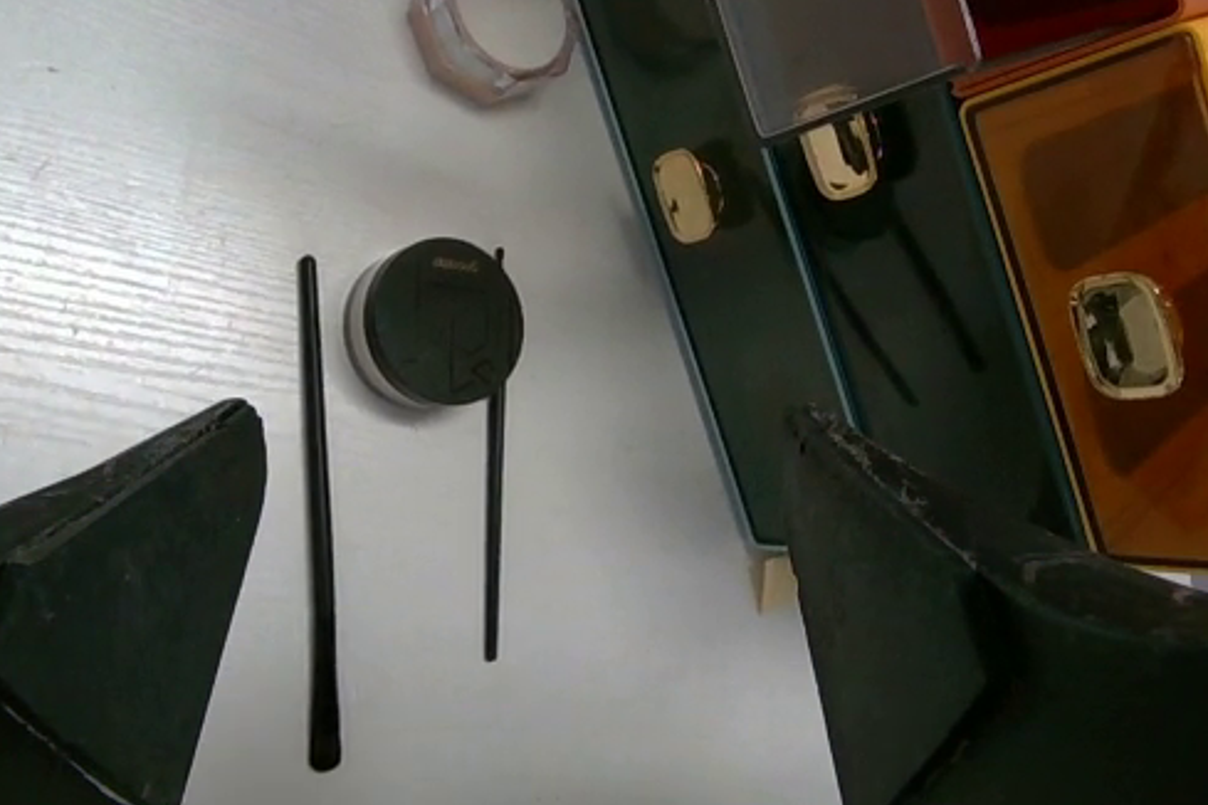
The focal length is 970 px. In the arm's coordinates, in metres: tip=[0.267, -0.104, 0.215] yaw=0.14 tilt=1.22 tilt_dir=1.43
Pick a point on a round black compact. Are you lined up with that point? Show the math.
Round black compact: pixel (436, 327)
Going straight down, the gripper lands at: (153, 491)
Offset right in the picture ≈ 0.084 m
Offset up in the picture ≈ 0.060 m
Picture right, in the arm's axes = (cos(yaw), sin(yaw)) = (cos(0.14), sin(0.14)) = (0.990, 0.140)
Picture up, in the arm's axes = (-sin(yaw), cos(yaw)) = (-0.140, 0.990)
Move = offset right * picture right + offset up * picture up = 0.084 * (0.990, 0.140) + 0.060 * (-0.140, 0.990) = (0.075, 0.071) m
Target = tip + move = (0.267, -0.104) + (0.075, 0.071) = (0.342, -0.033) m
Distance to move = sqrt(0.075^2 + 0.071^2) = 0.103 m
Lined up (within 0.02 m)? 0.103 >= 0.02, so no
